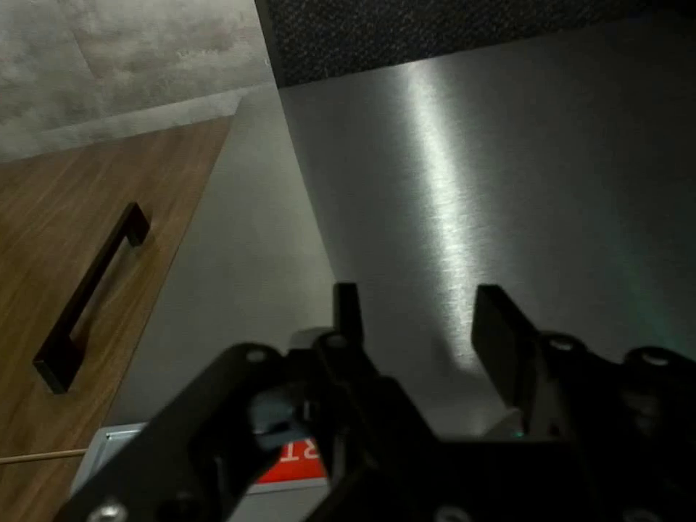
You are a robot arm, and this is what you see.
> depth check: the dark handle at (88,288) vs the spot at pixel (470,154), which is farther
The spot at pixel (470,154)
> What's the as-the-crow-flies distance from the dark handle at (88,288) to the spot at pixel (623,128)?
0.492 m
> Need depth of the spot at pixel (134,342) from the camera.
0.411 m
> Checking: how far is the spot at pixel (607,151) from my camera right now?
0.469 m
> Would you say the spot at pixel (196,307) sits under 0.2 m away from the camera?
Nope
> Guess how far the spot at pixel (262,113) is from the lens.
0.713 m
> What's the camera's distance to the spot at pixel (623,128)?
0.497 m
